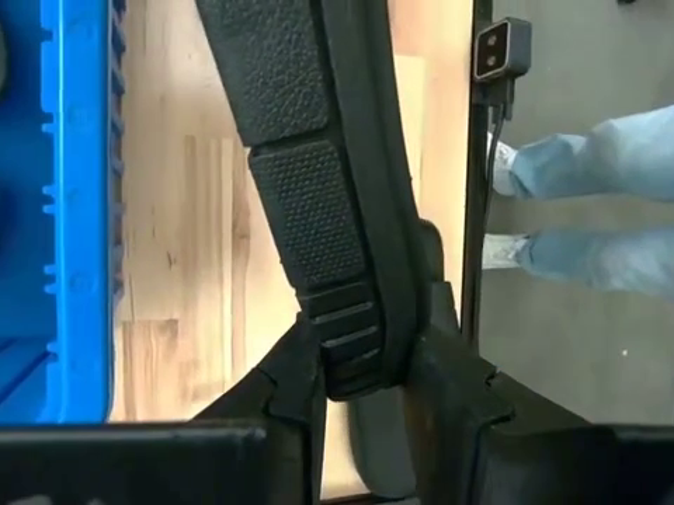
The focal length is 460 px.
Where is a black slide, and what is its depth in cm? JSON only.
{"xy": [302, 49], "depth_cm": 7.6}
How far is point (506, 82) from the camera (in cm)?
42.4
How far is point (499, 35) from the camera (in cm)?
40.7
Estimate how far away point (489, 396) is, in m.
0.066
